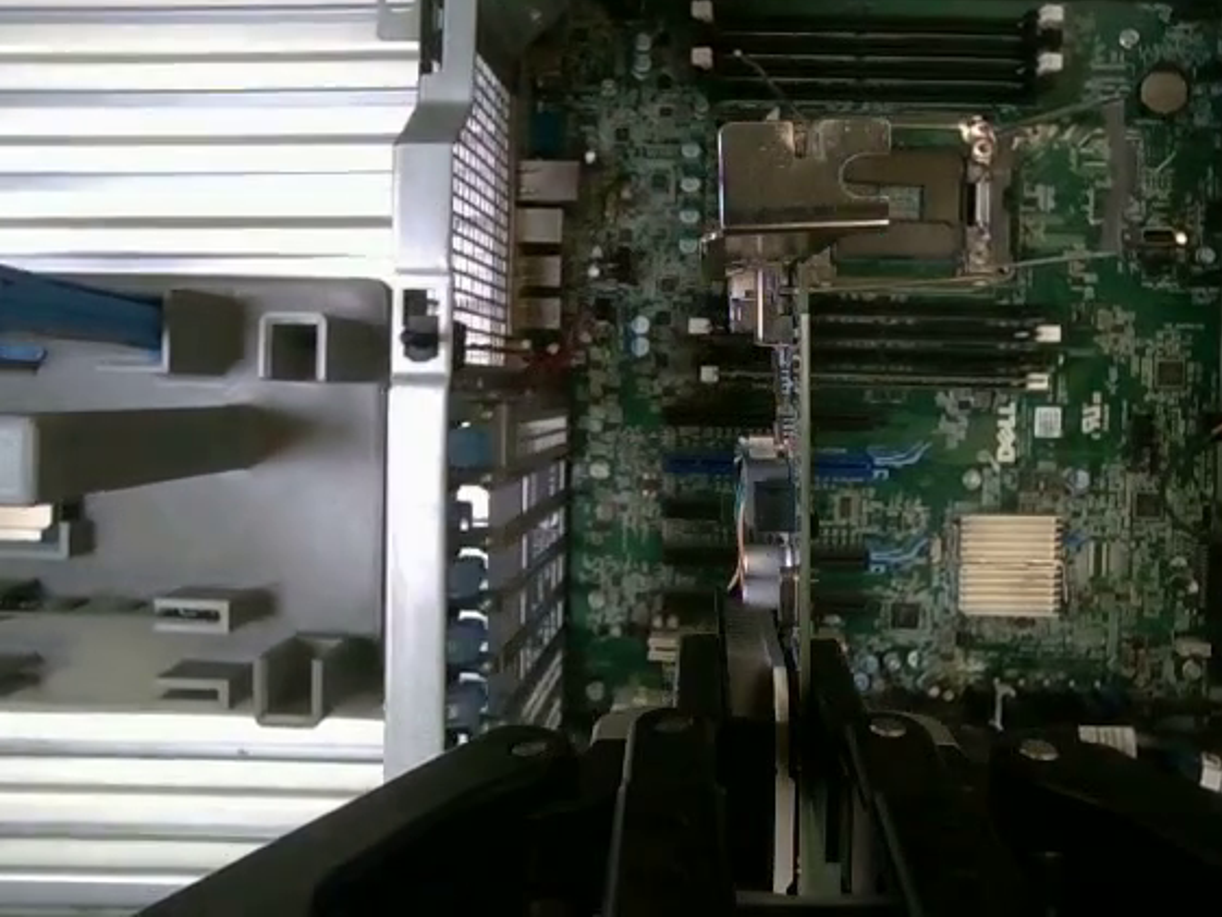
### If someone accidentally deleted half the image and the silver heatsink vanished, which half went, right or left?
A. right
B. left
A

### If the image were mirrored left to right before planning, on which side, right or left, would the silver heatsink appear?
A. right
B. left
B

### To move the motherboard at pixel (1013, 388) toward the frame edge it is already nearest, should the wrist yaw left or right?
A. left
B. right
A

